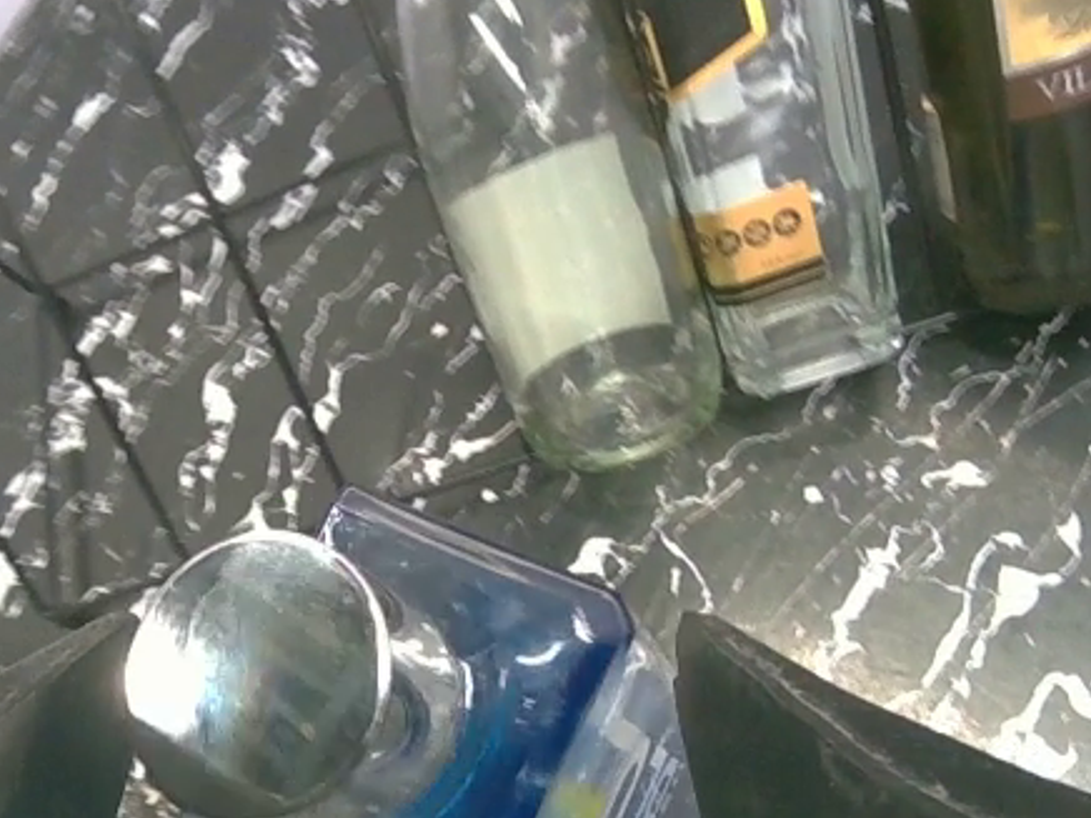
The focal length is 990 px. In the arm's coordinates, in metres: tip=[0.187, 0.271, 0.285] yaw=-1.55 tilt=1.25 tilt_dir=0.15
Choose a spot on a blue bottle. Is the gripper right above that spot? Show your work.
Blue bottle: pixel (491, 804)
Going straight down, the gripper lands at: (406, 643)
Error right in the picture ≈ 0.013 m
Error up in the picture ≈ -0.024 m
Picture right, in the arm's axes = (cos(yaw), sin(yaw)) = (cos(-1.55), sin(-1.55)) = (0.021, -1.000)
Picture up, in the arm's axes = (-sin(yaw), cos(yaw)) = (1.000, 0.021)
Move = error right × picture right + error up × picture up = 0.013 × (0.021, -1.000) + (-0.024) × (1.000, 0.021) = (-0.024, -0.014) m
Target = tip + move = (0.187, 0.271) + (-0.024, -0.014) = (0.163, 0.257) m
Distance to move = √((-0.024)² + (-0.014)²) = 0.028 m
Lined up (within 0.02 m)? 0.028 ≥ 0.02, so no
